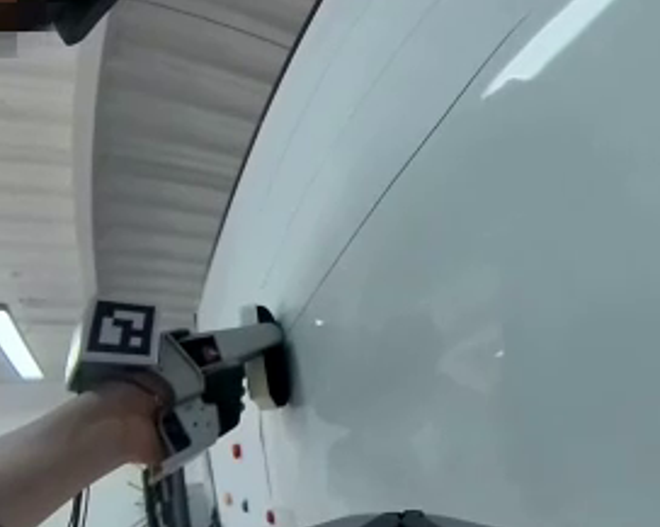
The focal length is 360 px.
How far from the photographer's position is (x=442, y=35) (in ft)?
0.80

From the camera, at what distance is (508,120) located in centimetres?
18.4

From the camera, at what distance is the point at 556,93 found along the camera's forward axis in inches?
6.20

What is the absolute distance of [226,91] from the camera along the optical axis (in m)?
1.86

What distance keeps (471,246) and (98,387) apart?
306mm

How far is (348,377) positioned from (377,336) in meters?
0.06

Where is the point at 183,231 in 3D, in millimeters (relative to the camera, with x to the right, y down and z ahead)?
(-1015, -231, 2552)

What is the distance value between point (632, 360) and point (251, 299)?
525mm

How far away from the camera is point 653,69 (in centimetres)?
11.4

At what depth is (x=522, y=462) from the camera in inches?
5.70

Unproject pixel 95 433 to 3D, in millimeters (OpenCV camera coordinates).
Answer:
(-186, 122, 248)

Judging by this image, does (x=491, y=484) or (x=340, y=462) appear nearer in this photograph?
(x=491, y=484)

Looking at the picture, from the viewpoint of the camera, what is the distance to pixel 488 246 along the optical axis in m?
0.19

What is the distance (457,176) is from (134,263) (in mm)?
2854

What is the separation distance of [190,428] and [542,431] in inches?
10.91

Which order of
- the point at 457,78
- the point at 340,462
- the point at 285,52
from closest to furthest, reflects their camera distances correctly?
the point at 457,78
the point at 340,462
the point at 285,52

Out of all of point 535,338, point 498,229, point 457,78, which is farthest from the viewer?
point 457,78

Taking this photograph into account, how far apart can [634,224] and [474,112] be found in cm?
12.2

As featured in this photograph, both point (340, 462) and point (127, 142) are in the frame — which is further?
point (127, 142)

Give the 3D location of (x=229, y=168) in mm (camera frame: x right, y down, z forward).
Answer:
(-612, -576, 2253)

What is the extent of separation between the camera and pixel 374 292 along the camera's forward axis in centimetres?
27.7

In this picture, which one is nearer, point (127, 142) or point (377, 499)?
point (377, 499)

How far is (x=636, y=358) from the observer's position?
0.11 metres
